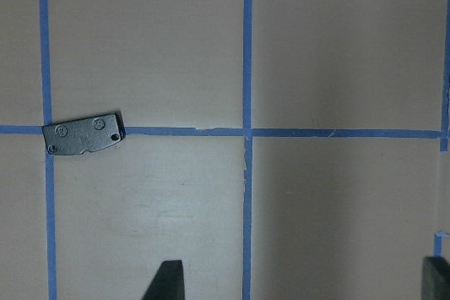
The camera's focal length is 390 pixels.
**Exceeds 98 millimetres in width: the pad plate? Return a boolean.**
false

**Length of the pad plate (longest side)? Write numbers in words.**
ninety-two millimetres

